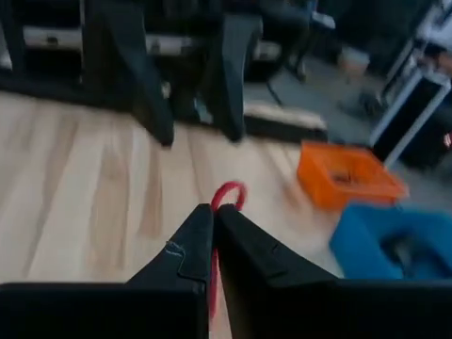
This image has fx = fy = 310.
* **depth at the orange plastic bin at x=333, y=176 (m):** 0.562
